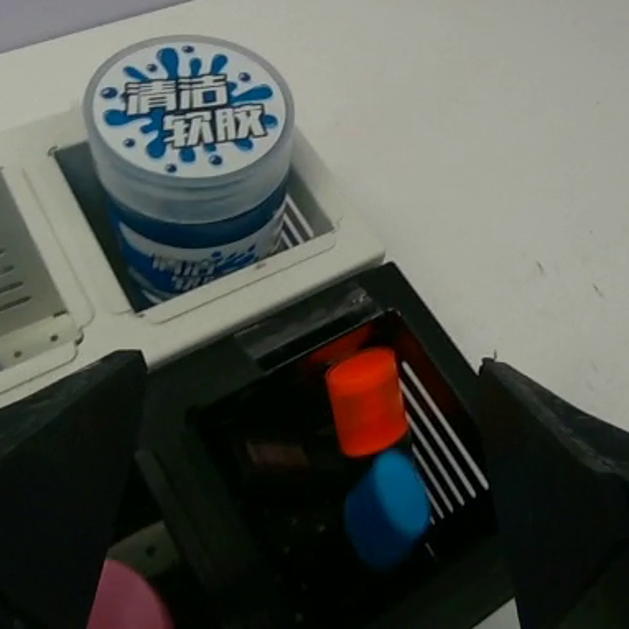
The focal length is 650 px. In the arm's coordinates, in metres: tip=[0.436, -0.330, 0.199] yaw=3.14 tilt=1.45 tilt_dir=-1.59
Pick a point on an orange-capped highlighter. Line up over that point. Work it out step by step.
Orange-capped highlighter: at (363, 382)
Going straight down, the gripper lands at: (280, 473)
Offset right in the picture ≈ 0.025 m
Offset up in the picture ≈ 0.028 m
Picture right, in the arm's axes = (cos(yaw), sin(yaw)) = (cos(3.14), sin(3.14)) = (-1.000, 0.002)
Picture up, in the arm's axes = (-sin(yaw), cos(yaw)) = (-0.002, -1.000)
Move = offset right * picture right + offset up * picture up = 0.025 * (-1.000, 0.002) + 0.028 * (-0.002, -1.000) = (-0.025, -0.028) m
New position = tip + move = (0.436, -0.330) + (-0.025, -0.028) = (0.411, -0.358) m
Length of the move = sqrt((-0.025)^2 + (-0.028)^2) = 0.038 m
Lined up already (within 0.02 m)? 0.038 >= 0.02, so no
